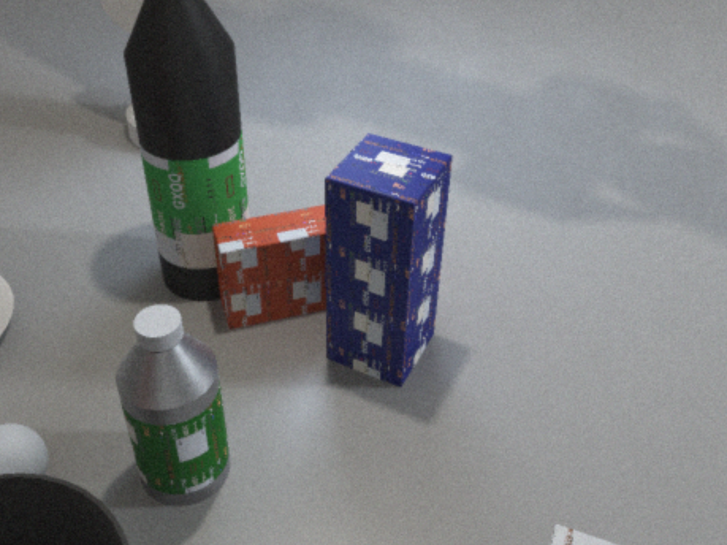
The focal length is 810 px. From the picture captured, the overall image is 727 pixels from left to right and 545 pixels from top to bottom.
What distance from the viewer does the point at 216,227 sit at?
69.4 cm

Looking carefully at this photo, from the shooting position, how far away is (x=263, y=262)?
689 mm

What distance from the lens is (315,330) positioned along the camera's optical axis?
729 millimetres

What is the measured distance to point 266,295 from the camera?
0.714m

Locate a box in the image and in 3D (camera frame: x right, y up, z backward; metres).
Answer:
[384, 254], at (0.014, 0.014, -0.598)

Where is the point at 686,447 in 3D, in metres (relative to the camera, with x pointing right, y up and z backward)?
(0.246, -0.133, -0.642)

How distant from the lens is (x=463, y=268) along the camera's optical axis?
0.799 metres

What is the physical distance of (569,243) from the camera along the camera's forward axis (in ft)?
2.731

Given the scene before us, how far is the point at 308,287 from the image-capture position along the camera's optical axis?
2.374 feet

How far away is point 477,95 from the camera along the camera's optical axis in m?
1.066

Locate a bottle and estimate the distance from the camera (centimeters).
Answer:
[173, 411], 52.1 centimeters
